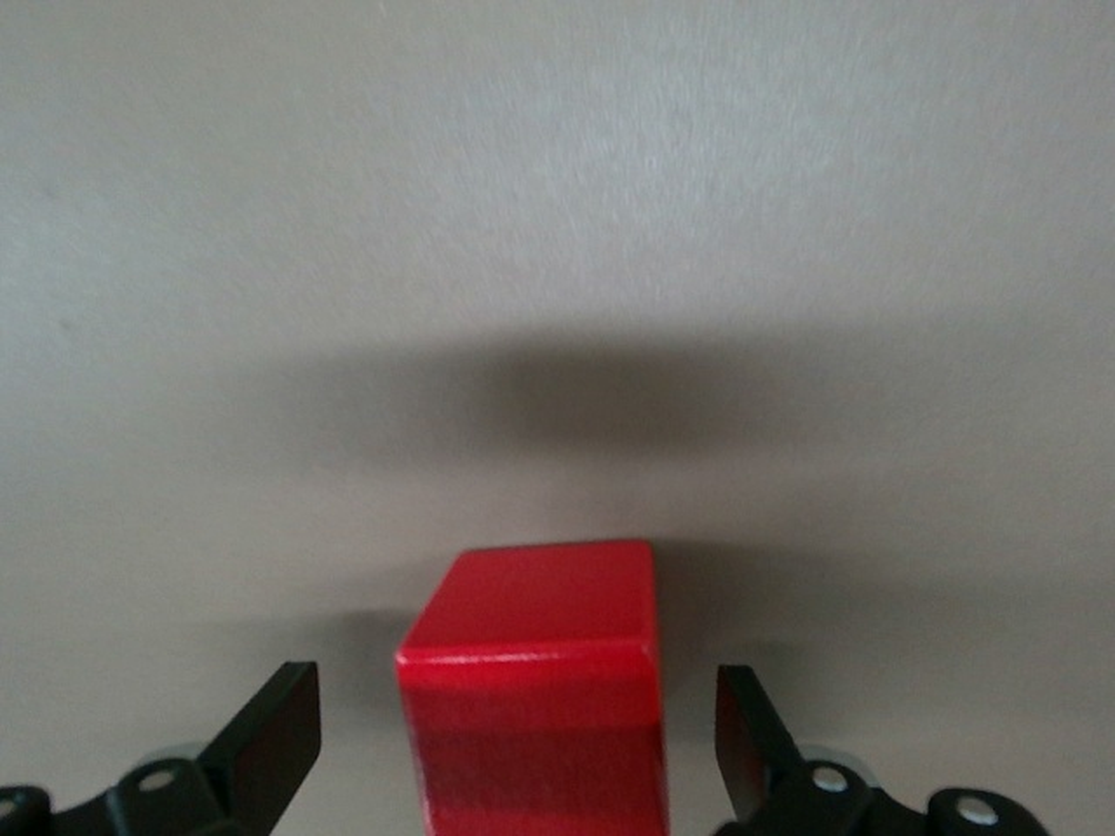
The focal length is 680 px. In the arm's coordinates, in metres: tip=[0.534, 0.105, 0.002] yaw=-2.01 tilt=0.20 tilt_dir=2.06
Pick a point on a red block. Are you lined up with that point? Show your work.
Red block: pixel (533, 695)
Spot straight below the gripper: (520, 680)
Offset right in the picture ≈ 0.010 m
Offset up in the picture ≈ 0.025 m (as if seen from straight overhead; perspective puts the point's pixel below the landing spot)
Picture right, in the arm's axes = (cos(yaw), sin(yaw)) = (cos(-2.01), sin(-2.01)) = (-0.425, -0.905)
Picture up, in the arm's axes = (-sin(yaw), cos(yaw)) = (0.905, -0.425)
Move = offset right × picture right + offset up × picture up = 0.010 × (-0.425, -0.905) + 0.025 × (0.905, -0.425) = (0.018, -0.020) m
Target = tip + move = (0.534, 0.105) + (0.018, -0.020) = (0.552, 0.085) m
Distance to move = √(0.018² + (-0.020)²) = 0.027 m
Lined up (within 0.02 m)? 0.027 ≥ 0.02, so no
